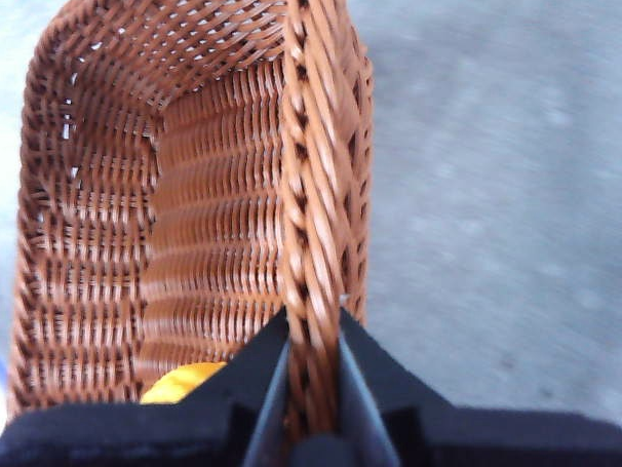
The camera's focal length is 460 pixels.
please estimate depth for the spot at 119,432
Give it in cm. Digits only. 5.5
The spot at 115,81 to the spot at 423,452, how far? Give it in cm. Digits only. 26.2
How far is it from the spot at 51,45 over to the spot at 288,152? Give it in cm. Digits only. 18.7
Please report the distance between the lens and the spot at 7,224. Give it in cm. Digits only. 45.6
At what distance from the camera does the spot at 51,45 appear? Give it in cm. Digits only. 23.7
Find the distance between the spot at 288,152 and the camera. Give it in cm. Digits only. 12.0
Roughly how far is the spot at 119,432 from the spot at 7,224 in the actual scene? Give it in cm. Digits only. 48.6
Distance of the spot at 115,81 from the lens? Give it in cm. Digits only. 26.2
